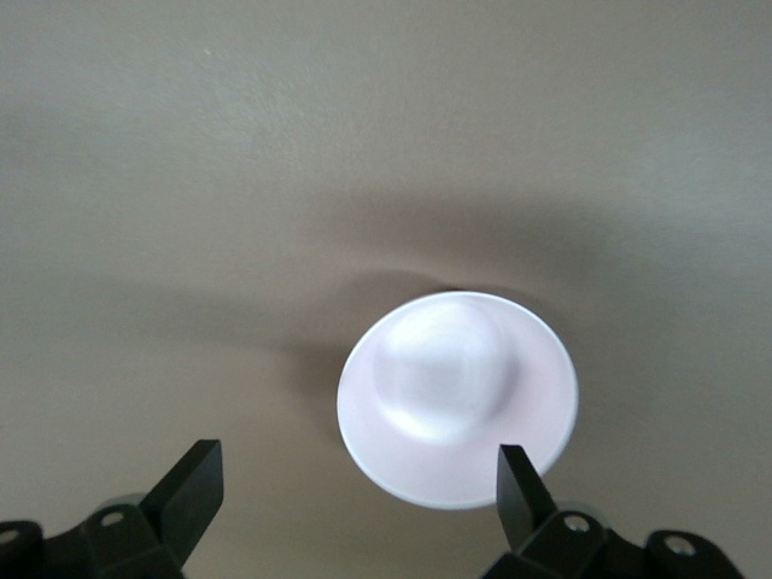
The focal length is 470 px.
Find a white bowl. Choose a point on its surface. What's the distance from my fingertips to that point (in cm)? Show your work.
Where the fingertips would meet: at (360, 471), depth ≈ 16.4 cm
White bowl: at (460, 374), depth ≈ 27.2 cm
Ahead = object depth - fingertip depth = 27.2 - 16.4 = 10.8 cm
Right of the fingertips ≈ 5.1 cm
Down from the fingertips ≈ -1.6 cm
Straight-line distance = √(ahead² + right² + down²) = √(10.8² + 5.1² + (-1.6)²) = 12.1 cm
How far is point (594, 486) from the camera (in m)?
0.292
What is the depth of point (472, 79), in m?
0.235
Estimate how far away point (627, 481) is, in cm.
29.1
